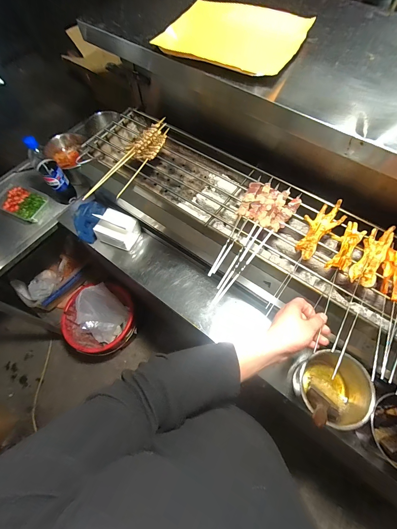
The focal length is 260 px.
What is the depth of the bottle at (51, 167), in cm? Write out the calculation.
Endpoints: (24, 137), (72, 201)
True span ~ 25.2 cm
Apparent span = sqrt((72 - 24)**2 + (201 - 137)**2) = 80 px
Distance = focal length * true span / apparent span = 260 * 25.2 / 80 = 81.9 cm
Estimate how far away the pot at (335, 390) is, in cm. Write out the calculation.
Endpoints: (338, 350), (338, 430)
True span ~ 16.8 cm
Apparent span = 430 - 350 = 80 px
Distance = focal length * true span / apparent span = 260 * 16.8 / 80 = 54.6 cm
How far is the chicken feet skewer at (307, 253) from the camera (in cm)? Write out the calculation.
Endpoints: (345, 216), (266, 313)
True span ~ 24.6 cm
Apparent span = sqrt((345 - 266)**2 + (313 - 216)**2) = 125 px
Distance = focal length * true span / apparent span = 260 * 24.6 / 125 = 51.2 cm
